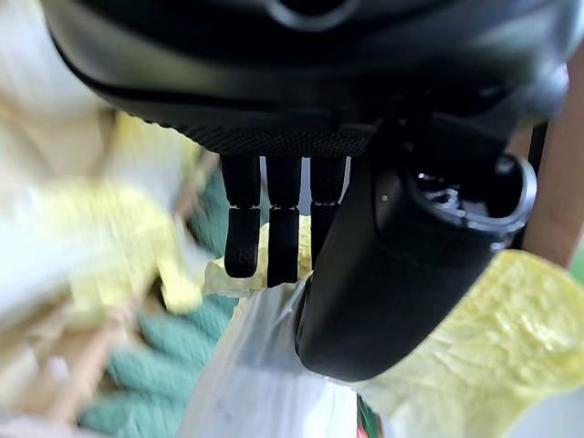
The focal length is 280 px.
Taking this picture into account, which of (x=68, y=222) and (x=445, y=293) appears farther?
(x=68, y=222)

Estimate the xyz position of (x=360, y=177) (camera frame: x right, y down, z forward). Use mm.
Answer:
(11, -10, 56)

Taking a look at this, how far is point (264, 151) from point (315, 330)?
0.061 meters

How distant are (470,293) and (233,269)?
11.0cm

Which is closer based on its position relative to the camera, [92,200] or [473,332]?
[473,332]

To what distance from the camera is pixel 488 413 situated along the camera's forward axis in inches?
3.91

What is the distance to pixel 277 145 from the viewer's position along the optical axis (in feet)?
0.284

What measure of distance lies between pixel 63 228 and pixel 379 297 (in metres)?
0.251

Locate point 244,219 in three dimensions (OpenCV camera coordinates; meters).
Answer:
(-0.033, -0.005, 0.144)

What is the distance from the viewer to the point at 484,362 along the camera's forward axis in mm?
102

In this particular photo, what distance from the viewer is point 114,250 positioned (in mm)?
241

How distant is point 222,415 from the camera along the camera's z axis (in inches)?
3.66

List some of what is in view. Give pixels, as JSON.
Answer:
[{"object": "white cabbage stalk", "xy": [265, 382]}]

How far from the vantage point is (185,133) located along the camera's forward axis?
7.5 cm

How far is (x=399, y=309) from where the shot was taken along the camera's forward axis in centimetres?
6.3

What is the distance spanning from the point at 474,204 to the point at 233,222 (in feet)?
0.375

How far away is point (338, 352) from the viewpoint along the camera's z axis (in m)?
0.082

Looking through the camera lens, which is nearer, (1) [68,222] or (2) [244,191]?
(2) [244,191]
